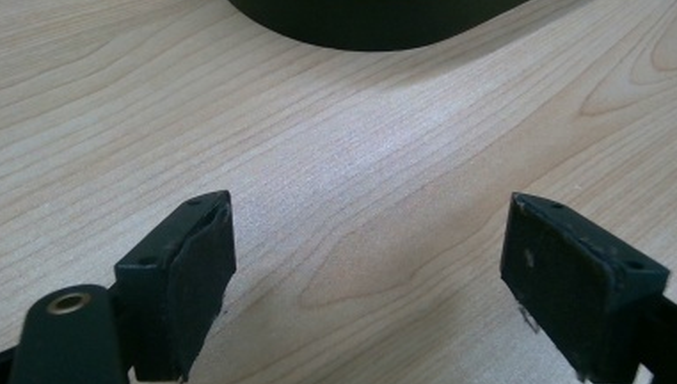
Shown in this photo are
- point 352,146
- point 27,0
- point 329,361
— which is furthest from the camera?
point 27,0

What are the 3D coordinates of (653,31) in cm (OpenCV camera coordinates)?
(14.0, -7.2, 17.3)

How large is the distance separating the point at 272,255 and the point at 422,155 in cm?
6.2

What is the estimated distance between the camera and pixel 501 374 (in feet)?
0.349

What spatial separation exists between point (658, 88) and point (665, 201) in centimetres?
5.4

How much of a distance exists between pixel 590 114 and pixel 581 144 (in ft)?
0.053

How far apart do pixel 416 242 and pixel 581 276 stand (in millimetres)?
55

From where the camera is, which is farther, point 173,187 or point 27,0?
point 27,0

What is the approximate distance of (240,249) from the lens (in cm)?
11.7

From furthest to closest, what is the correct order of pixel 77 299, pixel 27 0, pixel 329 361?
1. pixel 27 0
2. pixel 329 361
3. pixel 77 299

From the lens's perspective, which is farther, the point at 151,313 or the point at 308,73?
the point at 308,73

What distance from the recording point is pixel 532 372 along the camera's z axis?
107mm

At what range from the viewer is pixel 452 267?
0.390 feet

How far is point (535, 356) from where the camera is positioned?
0.109 meters

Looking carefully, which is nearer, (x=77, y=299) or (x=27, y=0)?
(x=77, y=299)

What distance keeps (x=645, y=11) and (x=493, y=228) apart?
0.465 ft

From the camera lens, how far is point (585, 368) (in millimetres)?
71

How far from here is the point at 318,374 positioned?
0.339 feet

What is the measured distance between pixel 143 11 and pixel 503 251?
6.53 inches

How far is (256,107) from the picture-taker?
0.141 meters

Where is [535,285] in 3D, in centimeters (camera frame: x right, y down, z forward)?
(4.3, 2.0, 8.4)

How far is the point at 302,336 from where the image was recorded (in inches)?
4.23

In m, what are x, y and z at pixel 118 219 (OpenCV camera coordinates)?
(-0.069, 0.009, 0.119)
